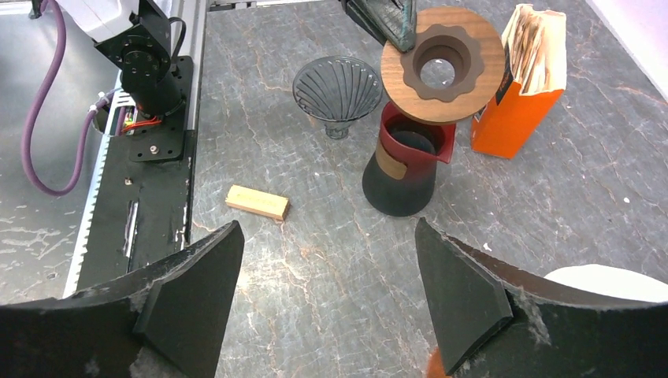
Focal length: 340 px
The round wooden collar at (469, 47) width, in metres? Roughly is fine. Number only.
0.10
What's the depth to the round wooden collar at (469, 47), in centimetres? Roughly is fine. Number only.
28
